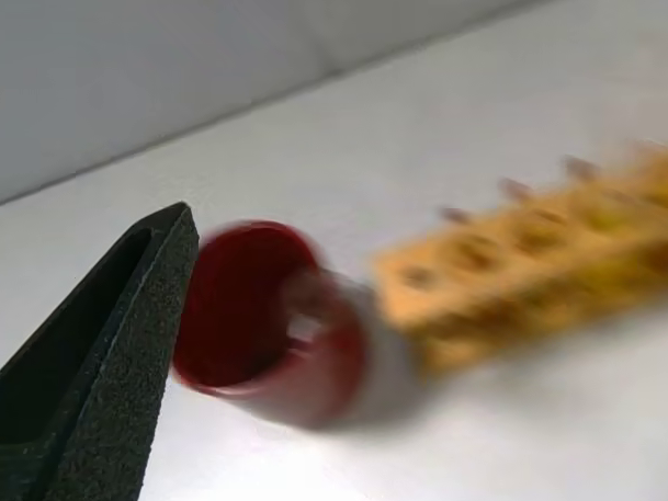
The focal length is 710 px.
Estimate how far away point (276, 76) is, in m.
0.462
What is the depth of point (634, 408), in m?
0.340
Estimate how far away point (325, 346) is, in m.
0.312
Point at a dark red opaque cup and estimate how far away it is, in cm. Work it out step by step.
Location: (302, 374)
Opposite edges: (256, 415), (297, 233)
Span in the image = √((297 - 256)² + (415 - 233)²) = 187 px
Real span ≈ 8.5 cm
Distance from the camera = focal length × real span / span in the image = 710 × 8.5 / 187 = 32.3 cm
